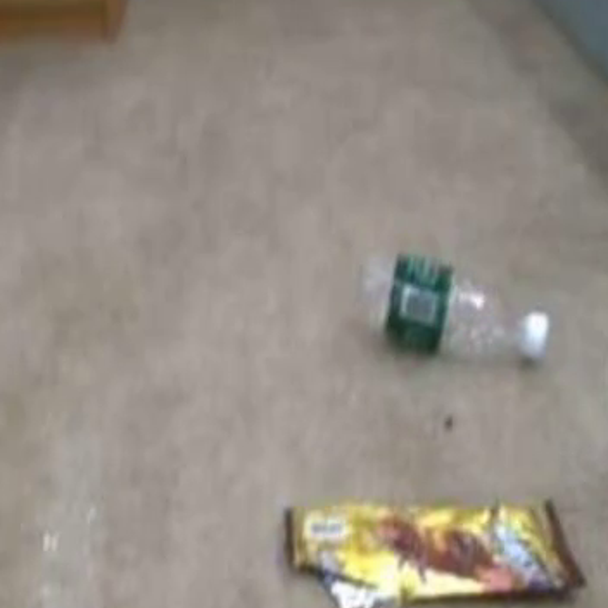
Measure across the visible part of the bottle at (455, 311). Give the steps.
Physical size ≈ 17.8 cm
Edge pixels: (362, 294), (547, 328)
Size in the image = √((547 - 362)² + (328 - 294)²) = 188 px
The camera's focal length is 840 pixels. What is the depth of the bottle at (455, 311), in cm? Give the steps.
Distance from the camera = focal length × physical size / size in the image = 840 × 17.8 / 188 = 79.5 cm
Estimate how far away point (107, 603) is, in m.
0.61
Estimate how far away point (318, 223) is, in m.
1.02
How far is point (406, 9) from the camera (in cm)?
162.9
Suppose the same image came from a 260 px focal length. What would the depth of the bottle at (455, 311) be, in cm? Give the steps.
Distance from the camera = focal length × physical size / size in the image = 260 × 17.8 / 188 = 24.6 cm
